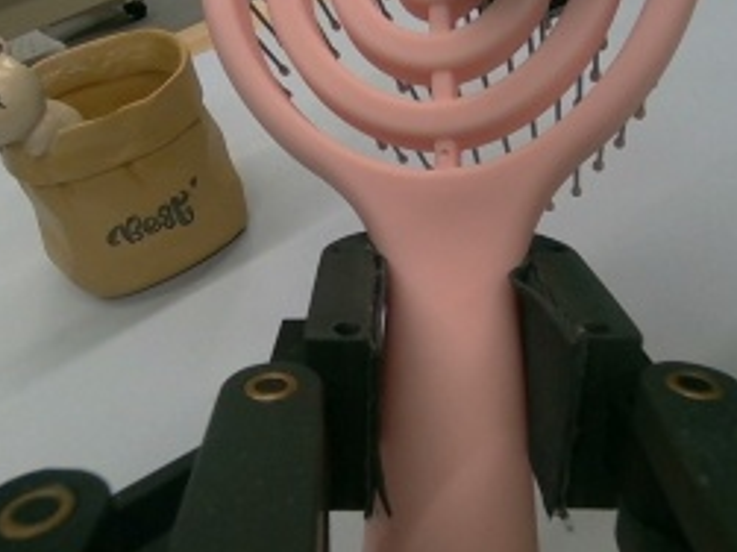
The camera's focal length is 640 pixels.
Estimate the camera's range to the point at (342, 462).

Somewhere near 75mm.

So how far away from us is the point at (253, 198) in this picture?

Around 292mm.

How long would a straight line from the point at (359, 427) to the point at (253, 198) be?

My estimate is 231mm.

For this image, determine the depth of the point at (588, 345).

Roughly 70mm.

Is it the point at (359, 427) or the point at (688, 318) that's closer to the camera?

The closer one is the point at (359, 427).

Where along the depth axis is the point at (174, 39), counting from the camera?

Somewhere near 238mm.

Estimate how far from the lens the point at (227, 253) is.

270mm.

